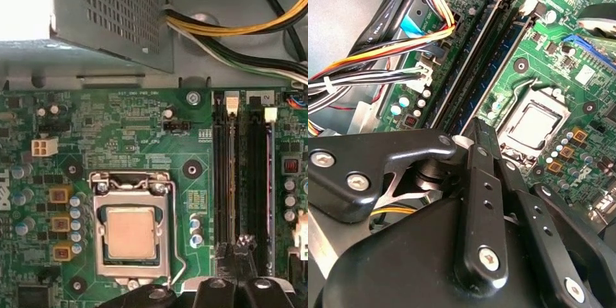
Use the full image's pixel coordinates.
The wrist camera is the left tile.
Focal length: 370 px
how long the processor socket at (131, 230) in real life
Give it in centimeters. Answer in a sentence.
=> It's about 6.7cm long.
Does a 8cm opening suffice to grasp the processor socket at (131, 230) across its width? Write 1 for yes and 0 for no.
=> 1
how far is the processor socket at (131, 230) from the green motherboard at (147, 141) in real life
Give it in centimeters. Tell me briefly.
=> Best guess: 5.5cm.
